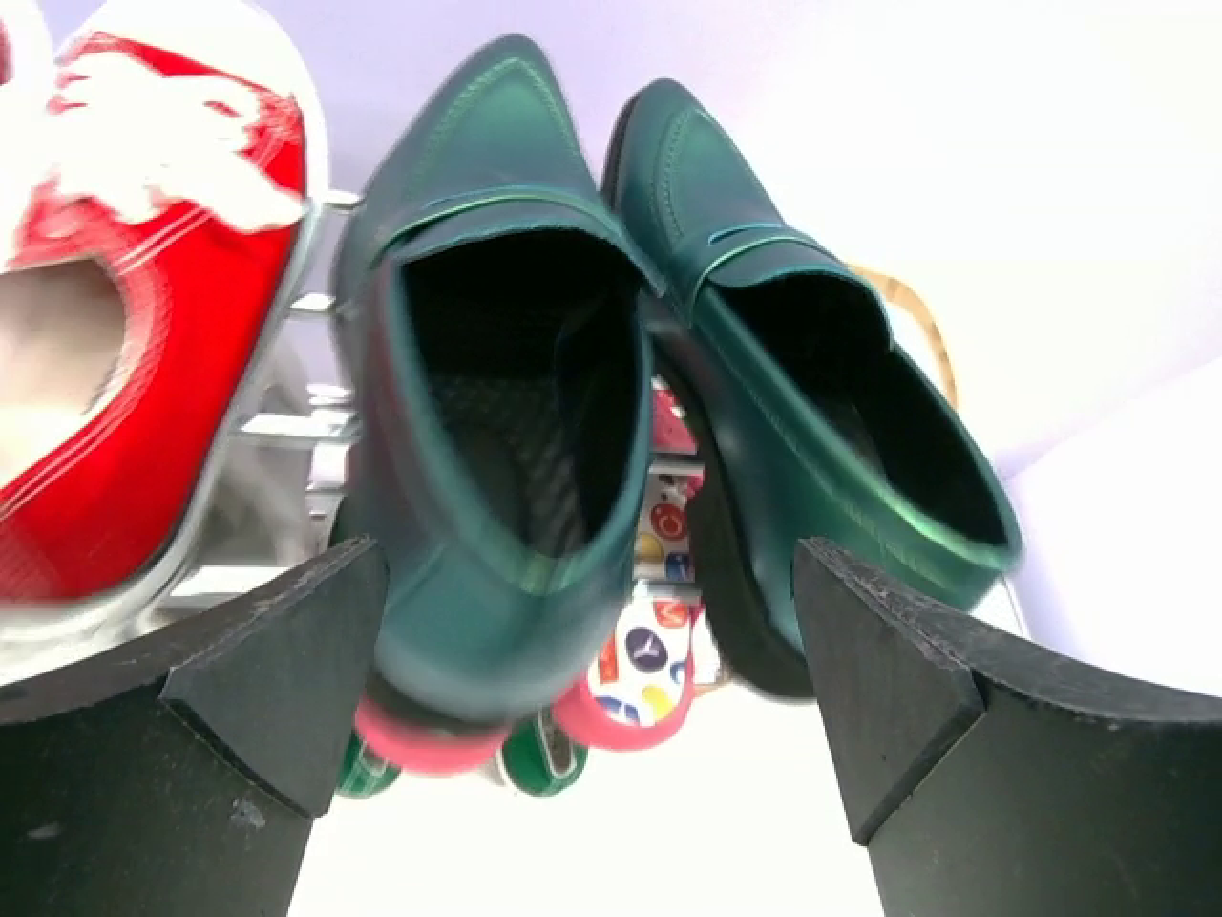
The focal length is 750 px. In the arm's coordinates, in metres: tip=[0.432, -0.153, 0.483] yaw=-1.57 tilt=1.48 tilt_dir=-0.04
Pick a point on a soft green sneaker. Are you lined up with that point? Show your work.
Soft green sneaker: at (825, 434)
Where the gripper would land, going straight down: (560, 583)
Offset right in the picture ≈ 0.084 m
Offset up in the picture ≈ 0.066 m
Picture right, in the arm's axes = (cos(yaw), sin(yaw)) = (cos(-1.57), sin(-1.57)) = (0.001, -1.000)
Picture up, in the arm's axes = (-sin(yaw), cos(yaw)) = (1.000, 0.001)
Move = offset right × picture right + offset up × picture up = 0.084 × (0.001, -1.000) + 0.066 × (1.000, 0.001) = (0.066, -0.084) m
Goal = tip + move = (0.432, -0.153) + (0.066, -0.084) = (0.498, -0.237) m
Distance to move = √(0.066² + (-0.084)²) = 0.107 m
Lined up (within 0.02 m)? 0.107 ≥ 0.02, so no
